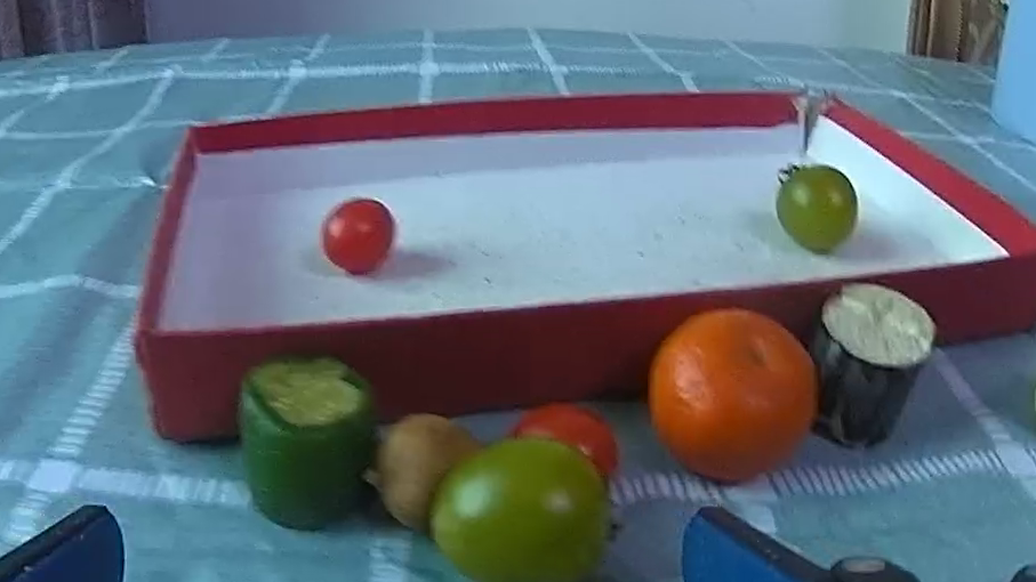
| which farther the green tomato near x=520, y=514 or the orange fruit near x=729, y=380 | the orange fruit |
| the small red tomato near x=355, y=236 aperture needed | 0.025 metres |
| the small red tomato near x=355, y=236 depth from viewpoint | 0.298 metres |
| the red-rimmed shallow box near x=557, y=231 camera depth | 0.339 metres |
